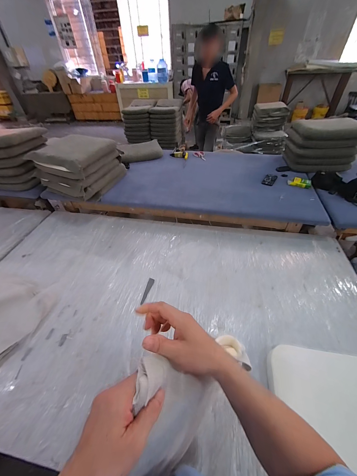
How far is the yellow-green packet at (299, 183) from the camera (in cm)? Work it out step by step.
Edges: (287, 180), (311, 185)
Actual size ≈ 17.7 cm
Size in the image = √((311 − 287)² + (185 − 180)²) = 25 px
Focal length ≈ 200 px
Depth = focal length × actual size / size in the image = 200 × 17.7 / 25 = 141.6 cm
